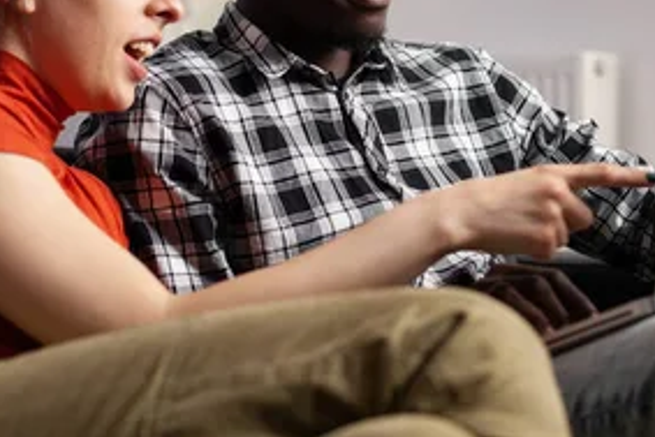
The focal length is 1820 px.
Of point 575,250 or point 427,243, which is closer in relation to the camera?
point 427,243

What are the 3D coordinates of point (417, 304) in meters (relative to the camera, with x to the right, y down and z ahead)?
(0.06, 0.05, 1.16)

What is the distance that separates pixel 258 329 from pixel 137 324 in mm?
156

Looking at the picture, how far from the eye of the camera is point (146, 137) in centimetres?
170

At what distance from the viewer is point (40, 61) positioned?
1.53 meters

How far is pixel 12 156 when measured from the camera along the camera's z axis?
135 cm

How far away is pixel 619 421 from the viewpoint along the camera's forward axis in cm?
141

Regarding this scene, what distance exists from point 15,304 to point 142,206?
38cm

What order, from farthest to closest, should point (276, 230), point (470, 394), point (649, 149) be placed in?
point (649, 149), point (276, 230), point (470, 394)

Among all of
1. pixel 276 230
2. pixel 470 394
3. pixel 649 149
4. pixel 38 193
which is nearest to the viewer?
pixel 470 394

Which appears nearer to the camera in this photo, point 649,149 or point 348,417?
point 348,417

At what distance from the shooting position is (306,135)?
182cm

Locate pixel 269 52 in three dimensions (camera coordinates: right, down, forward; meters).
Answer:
(-0.06, -0.17, 1.84)

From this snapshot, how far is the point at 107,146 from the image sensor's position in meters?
1.72

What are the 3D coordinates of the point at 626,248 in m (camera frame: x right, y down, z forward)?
(0.31, 0.03, 1.86)

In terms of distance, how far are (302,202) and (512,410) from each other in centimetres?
67

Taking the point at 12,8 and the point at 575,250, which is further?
the point at 575,250

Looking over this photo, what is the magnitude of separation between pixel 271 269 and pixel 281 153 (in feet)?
1.27

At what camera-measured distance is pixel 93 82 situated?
5.02 feet

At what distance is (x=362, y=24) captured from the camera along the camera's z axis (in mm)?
1869

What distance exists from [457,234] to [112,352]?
13.2 inches

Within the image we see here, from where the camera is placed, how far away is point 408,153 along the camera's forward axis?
188 cm

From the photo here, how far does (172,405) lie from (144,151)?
0.59m
